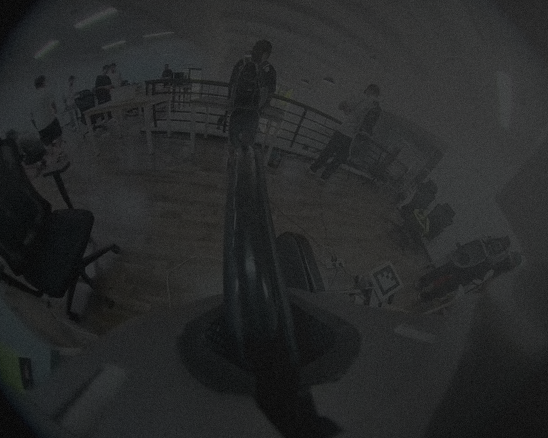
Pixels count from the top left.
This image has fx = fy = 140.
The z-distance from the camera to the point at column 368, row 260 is 5 feet.
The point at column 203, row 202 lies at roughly 4 feet from the camera.
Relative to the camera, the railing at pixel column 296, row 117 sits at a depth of 7 feet.
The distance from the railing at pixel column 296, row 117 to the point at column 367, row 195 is 7 feet.
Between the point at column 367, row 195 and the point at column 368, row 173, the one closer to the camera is the point at column 367, row 195.
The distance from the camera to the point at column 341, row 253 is 5 feet.
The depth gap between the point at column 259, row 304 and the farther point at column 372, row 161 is 10 feet.
